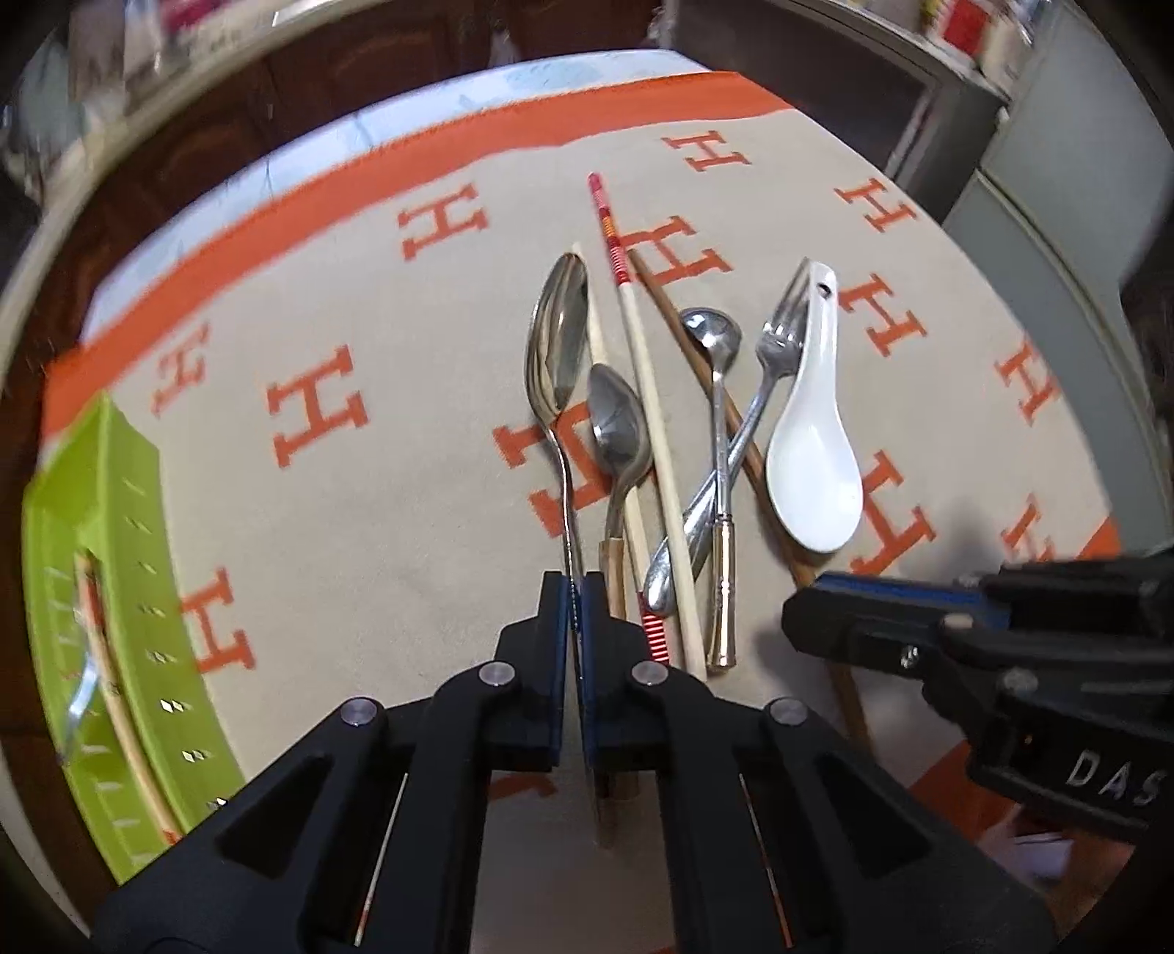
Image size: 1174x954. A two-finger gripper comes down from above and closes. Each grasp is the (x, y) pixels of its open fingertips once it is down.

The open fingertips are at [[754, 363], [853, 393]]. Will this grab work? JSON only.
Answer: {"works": true}

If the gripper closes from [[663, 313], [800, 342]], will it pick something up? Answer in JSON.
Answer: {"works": false, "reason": "finger_hits_object"}

